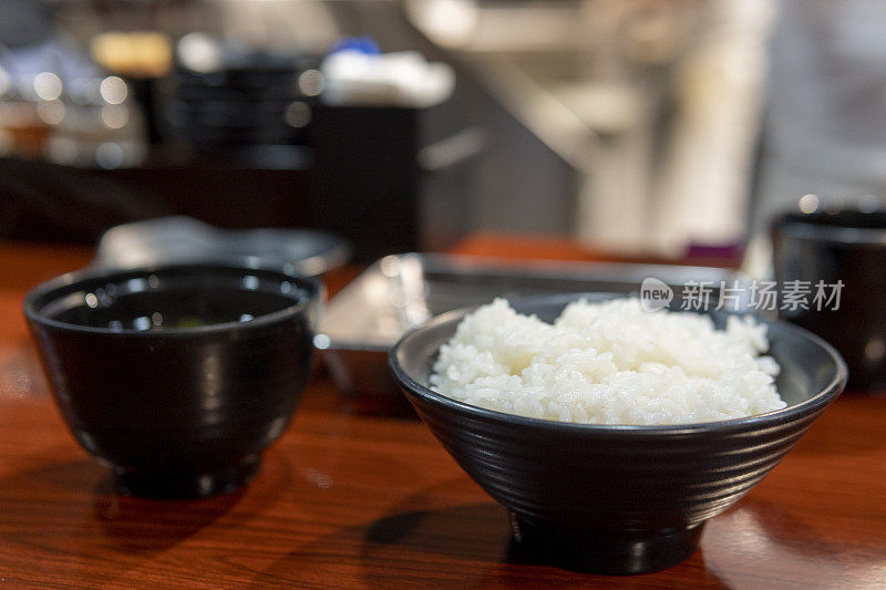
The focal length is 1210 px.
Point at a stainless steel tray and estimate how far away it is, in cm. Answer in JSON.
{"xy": [457, 287], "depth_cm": 66.6}
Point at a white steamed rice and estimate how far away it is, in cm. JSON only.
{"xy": [610, 365], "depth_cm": 40.8}
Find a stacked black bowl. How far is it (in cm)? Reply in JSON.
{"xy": [240, 100], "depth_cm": 95.1}
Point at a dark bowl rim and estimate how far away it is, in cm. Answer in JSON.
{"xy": [617, 430], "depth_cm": 36.4}
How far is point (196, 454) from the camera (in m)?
0.451
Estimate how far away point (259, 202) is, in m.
0.962
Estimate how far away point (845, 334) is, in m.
0.557
